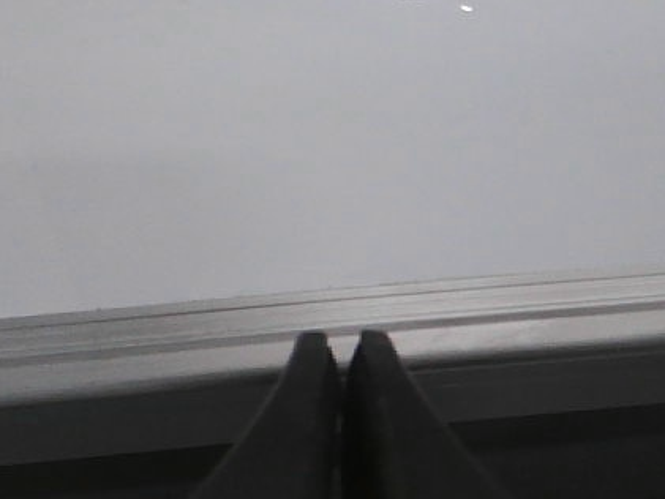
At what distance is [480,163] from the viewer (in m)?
0.198

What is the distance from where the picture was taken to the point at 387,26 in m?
0.199

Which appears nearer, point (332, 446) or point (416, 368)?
point (332, 446)

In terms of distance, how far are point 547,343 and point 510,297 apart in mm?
13

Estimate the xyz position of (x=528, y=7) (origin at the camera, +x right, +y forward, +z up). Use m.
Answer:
(0.052, 0.201, 0.064)

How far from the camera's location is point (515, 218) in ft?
0.648

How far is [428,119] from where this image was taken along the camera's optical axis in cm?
19.8

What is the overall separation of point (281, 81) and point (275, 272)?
0.049 metres

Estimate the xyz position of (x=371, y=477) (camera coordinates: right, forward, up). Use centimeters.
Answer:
(0.4, 8.1, -2.3)

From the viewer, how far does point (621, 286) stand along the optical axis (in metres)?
0.194

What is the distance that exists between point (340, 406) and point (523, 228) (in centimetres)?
11.0

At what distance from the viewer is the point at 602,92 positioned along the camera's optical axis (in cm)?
20.0

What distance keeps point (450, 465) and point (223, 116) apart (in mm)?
133

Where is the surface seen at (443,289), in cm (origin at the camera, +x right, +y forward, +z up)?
(2.7, 19.4, -1.0)

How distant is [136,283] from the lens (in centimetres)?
19.2

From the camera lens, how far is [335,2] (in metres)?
0.199

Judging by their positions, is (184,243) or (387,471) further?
(184,243)

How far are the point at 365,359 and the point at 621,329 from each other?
10.8cm

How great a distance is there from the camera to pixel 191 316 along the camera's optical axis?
0.618ft

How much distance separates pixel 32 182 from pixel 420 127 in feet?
0.320

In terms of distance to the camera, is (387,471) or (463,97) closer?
(387,471)
